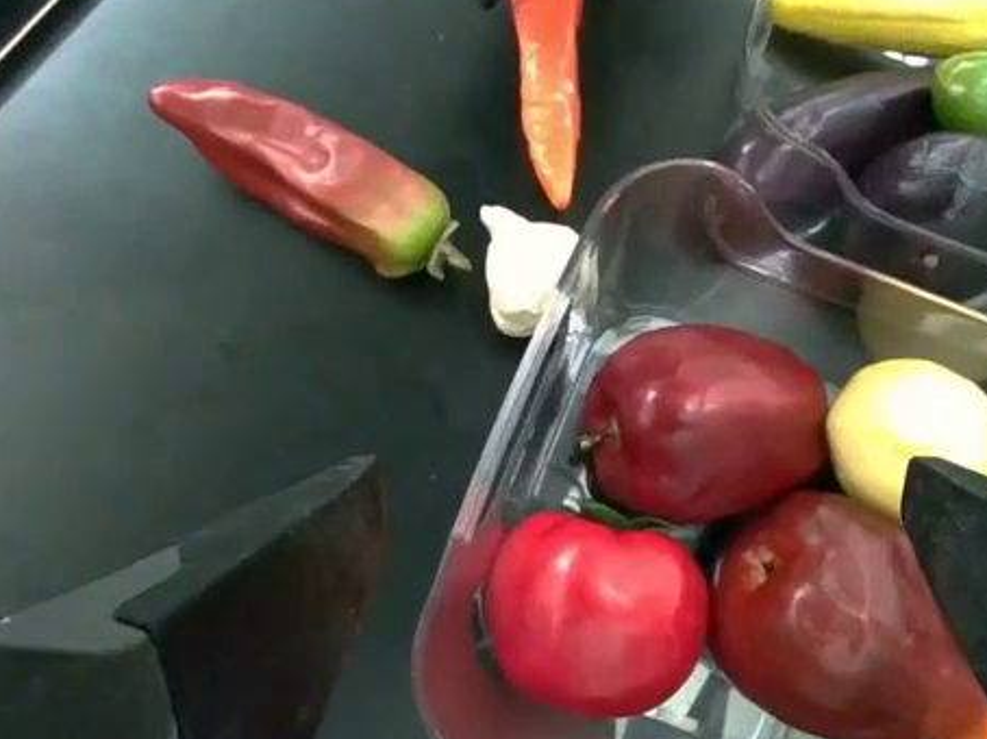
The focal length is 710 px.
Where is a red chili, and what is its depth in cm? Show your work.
Location: (335, 183)
Edge pixels: (166, 83), (470, 265)
Apparent span = √((470 − 166)² + (265 − 83)²) = 354 px
True span ≈ 13.9 cm
Depth = focal length × true span / apparent span = 710 × 13.9 / 354 = 27.9 cm
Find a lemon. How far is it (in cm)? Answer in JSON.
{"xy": [911, 409], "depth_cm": 22.1}
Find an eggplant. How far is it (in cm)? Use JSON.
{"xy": [948, 181], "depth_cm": 24.9}
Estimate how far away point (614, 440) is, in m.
0.23
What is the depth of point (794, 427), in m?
0.23
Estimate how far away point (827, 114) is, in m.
0.27
